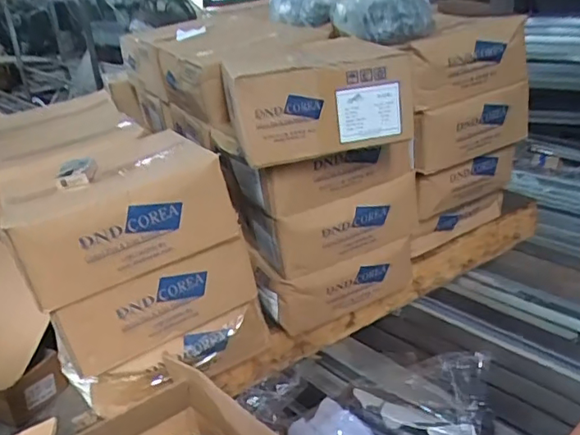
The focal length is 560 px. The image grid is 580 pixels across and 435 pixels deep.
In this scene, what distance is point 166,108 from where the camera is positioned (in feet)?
4.31

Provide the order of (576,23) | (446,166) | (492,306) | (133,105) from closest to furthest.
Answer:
(446,166), (492,306), (133,105), (576,23)

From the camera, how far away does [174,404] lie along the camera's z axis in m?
0.88

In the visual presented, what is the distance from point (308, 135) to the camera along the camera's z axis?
850 mm

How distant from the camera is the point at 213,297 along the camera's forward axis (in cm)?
93.0

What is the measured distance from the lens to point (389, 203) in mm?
1075

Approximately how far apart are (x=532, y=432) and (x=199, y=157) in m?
0.70

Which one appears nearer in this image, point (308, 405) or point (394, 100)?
point (394, 100)

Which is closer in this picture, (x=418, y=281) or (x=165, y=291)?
(x=165, y=291)

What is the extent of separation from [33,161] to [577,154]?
6.260ft

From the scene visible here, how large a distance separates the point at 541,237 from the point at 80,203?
4.289ft

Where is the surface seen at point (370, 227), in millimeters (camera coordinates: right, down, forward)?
(151, 19, 1040)

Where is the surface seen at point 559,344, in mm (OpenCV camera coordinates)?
(545, 257, 1109)

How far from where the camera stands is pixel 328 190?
3.161 ft

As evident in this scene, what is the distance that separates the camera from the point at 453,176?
115.2 cm

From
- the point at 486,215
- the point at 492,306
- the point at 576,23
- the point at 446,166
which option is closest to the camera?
the point at 446,166

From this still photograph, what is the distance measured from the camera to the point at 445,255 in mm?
1289

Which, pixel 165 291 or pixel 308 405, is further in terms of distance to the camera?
pixel 308 405

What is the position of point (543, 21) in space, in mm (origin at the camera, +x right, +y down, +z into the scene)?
(1111, -858, 2401)

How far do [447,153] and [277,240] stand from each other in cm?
40.1

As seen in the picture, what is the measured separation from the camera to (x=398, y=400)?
934 mm

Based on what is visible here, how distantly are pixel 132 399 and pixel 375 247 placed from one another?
50.5cm

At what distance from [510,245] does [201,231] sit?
0.93m
